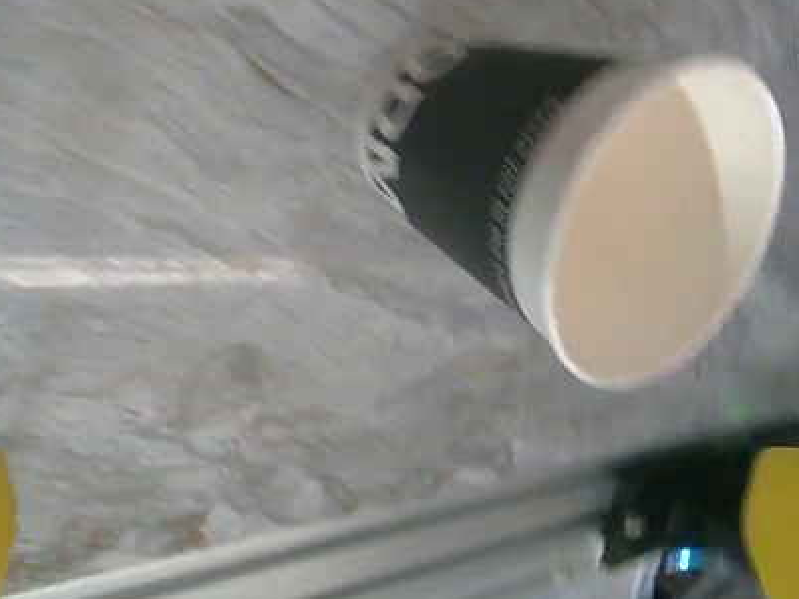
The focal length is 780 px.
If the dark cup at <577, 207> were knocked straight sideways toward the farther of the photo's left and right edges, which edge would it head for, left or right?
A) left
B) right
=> A
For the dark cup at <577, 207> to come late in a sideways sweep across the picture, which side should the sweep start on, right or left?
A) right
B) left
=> B
